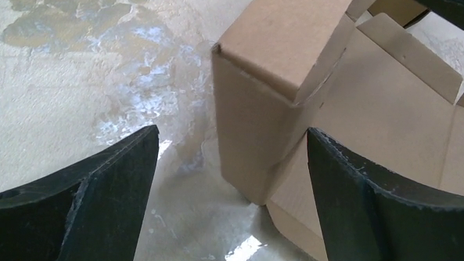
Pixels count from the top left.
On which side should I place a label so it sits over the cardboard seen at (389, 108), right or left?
Right

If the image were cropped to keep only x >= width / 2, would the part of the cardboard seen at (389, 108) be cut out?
No

